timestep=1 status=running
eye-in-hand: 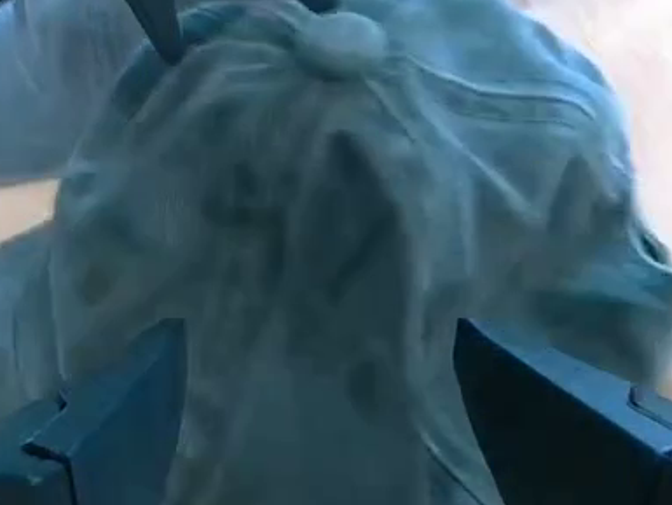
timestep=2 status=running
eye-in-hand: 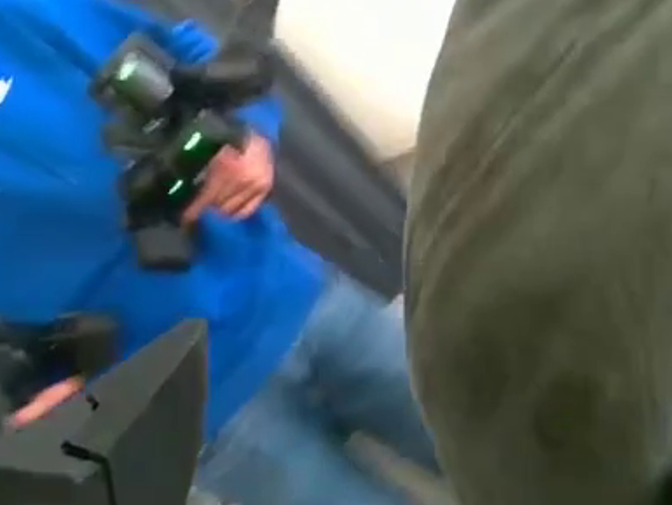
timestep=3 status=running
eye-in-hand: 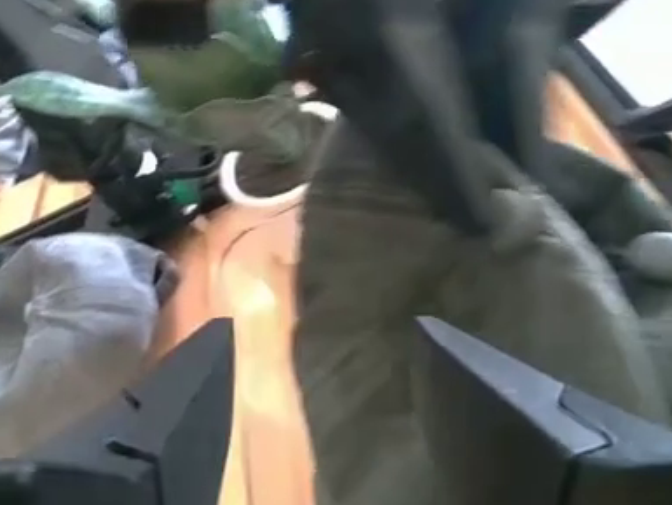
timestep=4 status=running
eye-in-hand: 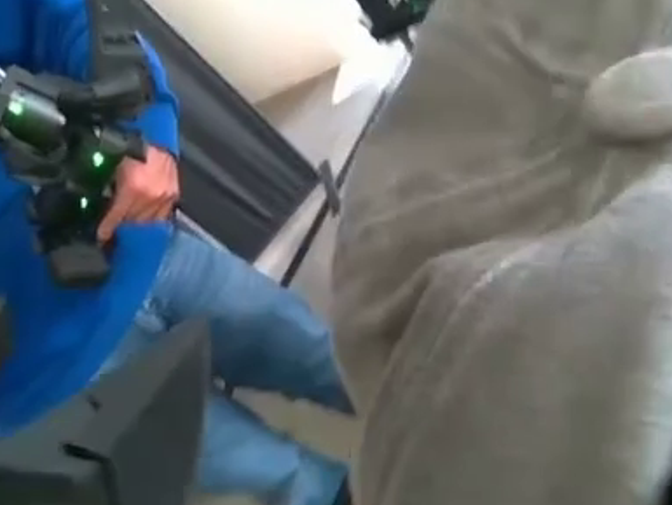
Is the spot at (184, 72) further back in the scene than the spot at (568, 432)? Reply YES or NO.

YES

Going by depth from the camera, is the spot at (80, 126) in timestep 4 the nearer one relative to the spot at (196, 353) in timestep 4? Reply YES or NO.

NO

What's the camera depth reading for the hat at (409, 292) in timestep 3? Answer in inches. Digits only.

7.2

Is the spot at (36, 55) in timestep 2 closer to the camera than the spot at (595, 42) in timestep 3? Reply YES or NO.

NO

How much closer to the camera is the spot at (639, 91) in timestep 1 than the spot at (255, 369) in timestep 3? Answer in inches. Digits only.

7.0

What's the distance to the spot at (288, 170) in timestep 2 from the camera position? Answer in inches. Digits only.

85.8

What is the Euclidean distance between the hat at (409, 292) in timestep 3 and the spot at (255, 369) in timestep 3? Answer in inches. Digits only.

9.1

